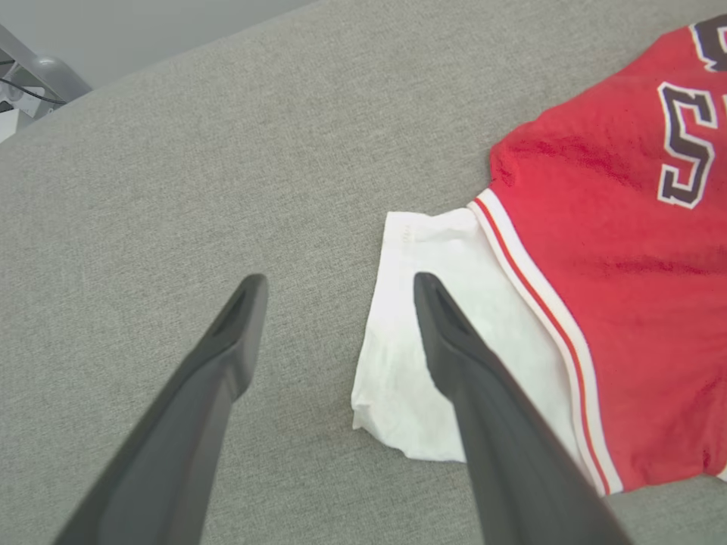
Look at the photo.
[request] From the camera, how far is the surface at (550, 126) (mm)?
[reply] roughly 224 mm
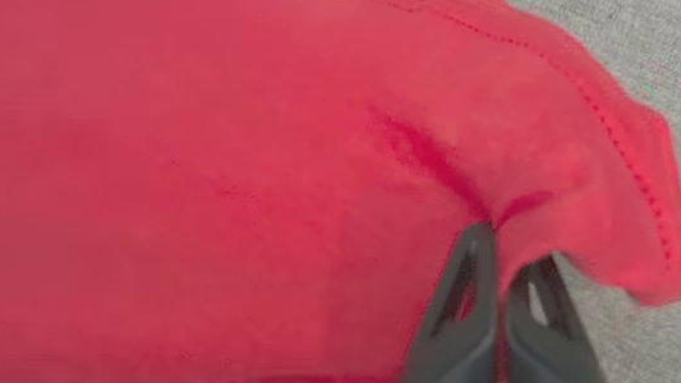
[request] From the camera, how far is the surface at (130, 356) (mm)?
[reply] roughly 174 mm
